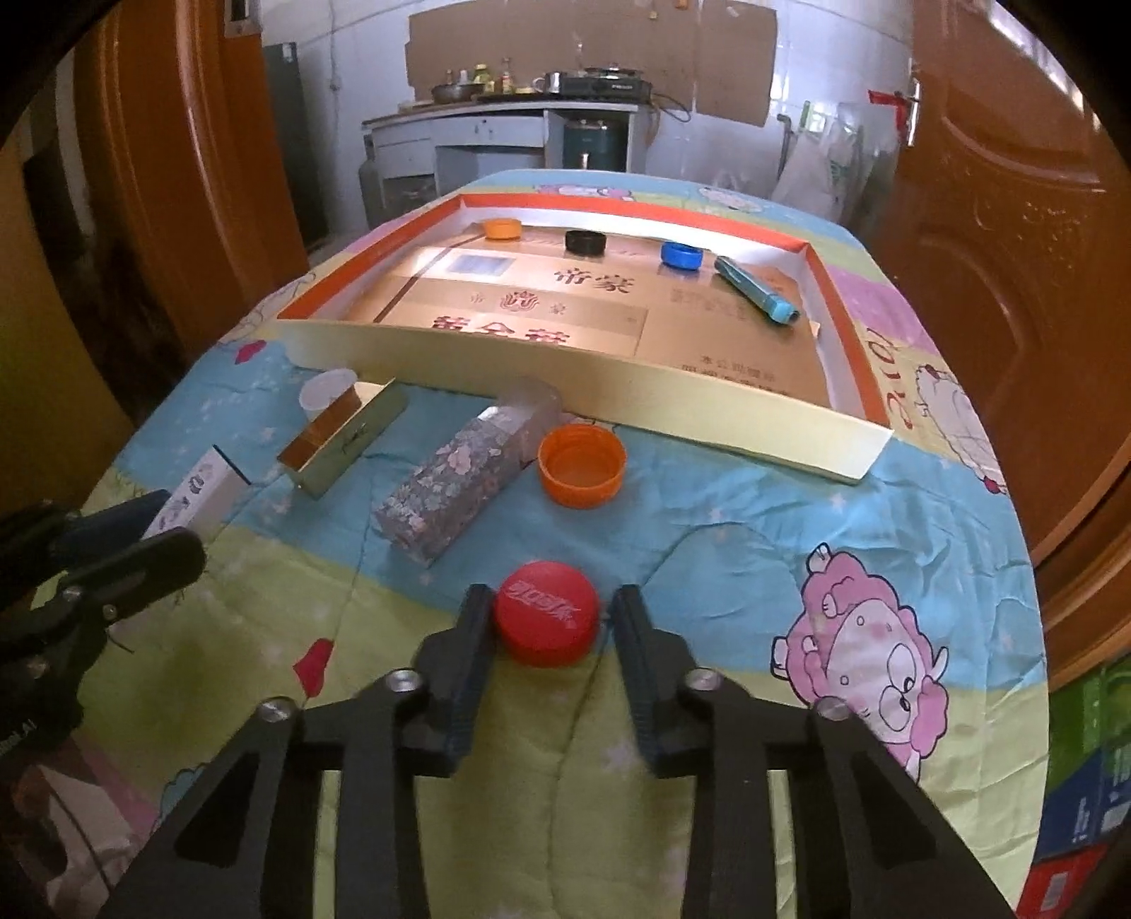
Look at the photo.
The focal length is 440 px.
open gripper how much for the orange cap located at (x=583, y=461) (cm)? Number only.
3.0
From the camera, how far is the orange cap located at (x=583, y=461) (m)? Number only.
0.157
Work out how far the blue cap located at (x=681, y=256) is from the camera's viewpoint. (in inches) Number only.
10.2
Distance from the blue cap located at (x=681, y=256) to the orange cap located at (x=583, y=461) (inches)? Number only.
7.6
